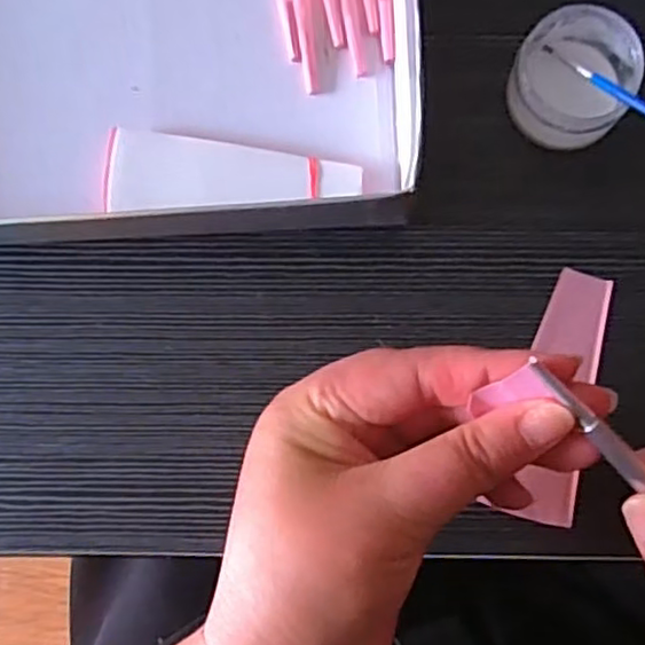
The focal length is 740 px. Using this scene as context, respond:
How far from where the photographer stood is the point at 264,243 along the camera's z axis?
1.082 feet

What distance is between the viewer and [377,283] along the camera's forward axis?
1.081ft

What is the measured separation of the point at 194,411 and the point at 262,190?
0.331 ft

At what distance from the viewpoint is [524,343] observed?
32.4cm

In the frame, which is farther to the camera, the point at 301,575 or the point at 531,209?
the point at 531,209

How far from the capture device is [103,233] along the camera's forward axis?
33.1 centimetres

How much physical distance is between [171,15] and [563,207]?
19.7cm

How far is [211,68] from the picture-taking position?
347 mm

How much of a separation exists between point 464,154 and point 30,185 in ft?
0.631

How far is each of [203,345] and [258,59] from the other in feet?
0.433

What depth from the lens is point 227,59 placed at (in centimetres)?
34.7

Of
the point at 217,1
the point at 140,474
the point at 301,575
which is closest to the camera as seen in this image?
the point at 301,575

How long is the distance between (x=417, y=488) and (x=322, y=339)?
0.418 ft

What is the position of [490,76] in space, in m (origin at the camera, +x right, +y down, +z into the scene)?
(0.077, -0.110, 0.344)

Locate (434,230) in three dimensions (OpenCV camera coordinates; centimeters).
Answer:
(5.1, -4.0, 33.3)

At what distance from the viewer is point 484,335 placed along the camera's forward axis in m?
0.327

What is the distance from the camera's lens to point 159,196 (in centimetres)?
32.6

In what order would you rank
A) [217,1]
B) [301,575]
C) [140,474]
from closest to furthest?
1. [301,575]
2. [140,474]
3. [217,1]

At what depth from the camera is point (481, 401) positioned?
0.225 meters

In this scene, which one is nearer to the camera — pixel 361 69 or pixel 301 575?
pixel 301 575

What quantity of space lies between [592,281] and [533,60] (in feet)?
0.334

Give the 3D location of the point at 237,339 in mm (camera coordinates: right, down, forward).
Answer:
(-37, 8, 328)

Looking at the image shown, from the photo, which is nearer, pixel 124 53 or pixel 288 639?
pixel 288 639
